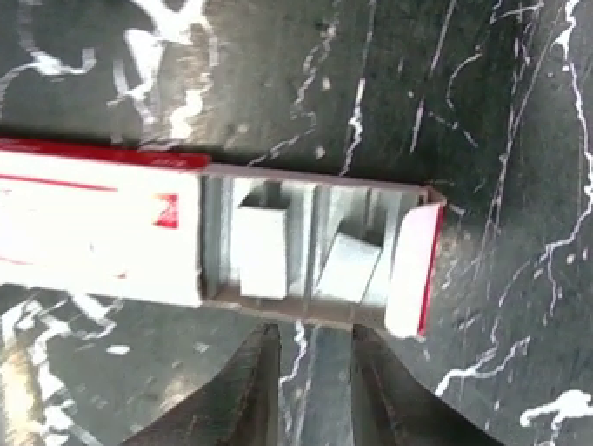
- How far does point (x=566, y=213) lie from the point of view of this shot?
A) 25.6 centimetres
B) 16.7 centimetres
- B
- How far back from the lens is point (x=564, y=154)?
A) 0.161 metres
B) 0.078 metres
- A
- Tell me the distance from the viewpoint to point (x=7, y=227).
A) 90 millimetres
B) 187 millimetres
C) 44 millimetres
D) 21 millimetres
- B
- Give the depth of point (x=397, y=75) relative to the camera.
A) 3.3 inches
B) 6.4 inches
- B
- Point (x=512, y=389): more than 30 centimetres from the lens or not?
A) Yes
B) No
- B
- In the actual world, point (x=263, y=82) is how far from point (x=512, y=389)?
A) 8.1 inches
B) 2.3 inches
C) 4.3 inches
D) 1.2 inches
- C
